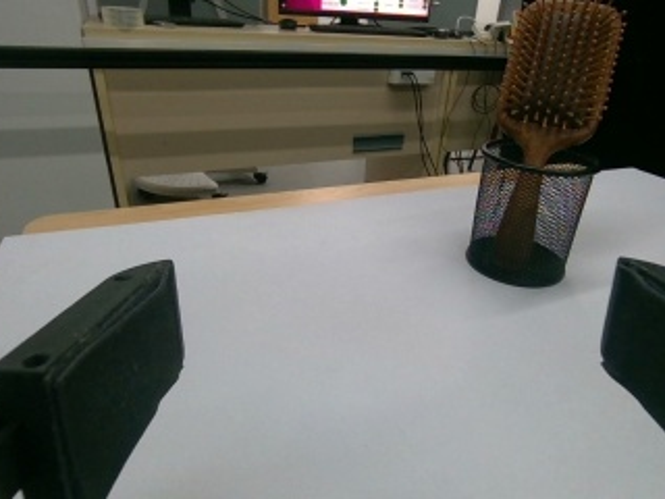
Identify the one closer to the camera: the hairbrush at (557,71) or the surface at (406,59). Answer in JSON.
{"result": "hairbrush at (557,71)"}
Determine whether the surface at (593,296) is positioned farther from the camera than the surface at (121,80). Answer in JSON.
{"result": false}
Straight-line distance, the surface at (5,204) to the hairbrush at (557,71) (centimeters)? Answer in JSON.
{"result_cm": 139.2}
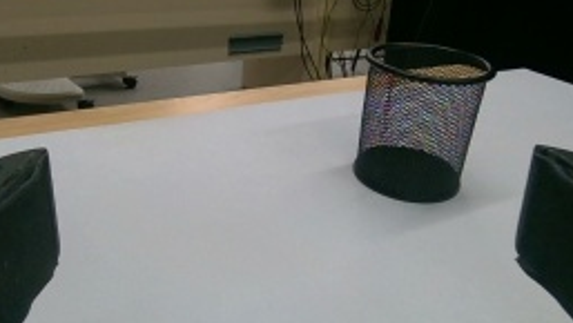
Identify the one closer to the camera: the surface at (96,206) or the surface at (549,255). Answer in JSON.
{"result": "surface at (549,255)"}
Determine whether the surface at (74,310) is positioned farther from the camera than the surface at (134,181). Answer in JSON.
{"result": false}
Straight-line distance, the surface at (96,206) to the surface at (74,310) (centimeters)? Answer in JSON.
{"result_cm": 9.7}
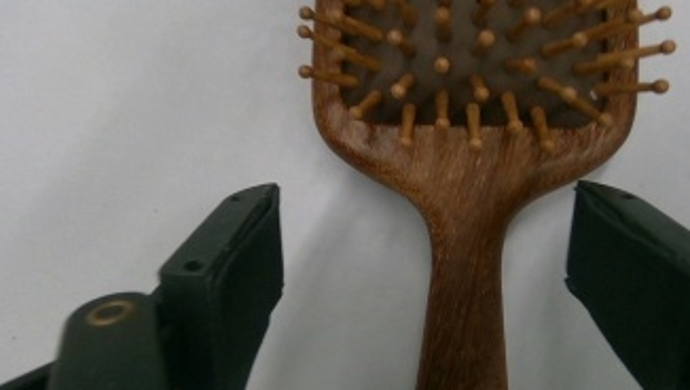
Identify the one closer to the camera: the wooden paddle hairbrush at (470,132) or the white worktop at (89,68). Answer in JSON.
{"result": "wooden paddle hairbrush"}
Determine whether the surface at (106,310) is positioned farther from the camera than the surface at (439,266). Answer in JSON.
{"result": false}
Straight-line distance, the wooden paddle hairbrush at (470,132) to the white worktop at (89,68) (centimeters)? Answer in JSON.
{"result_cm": 11.7}
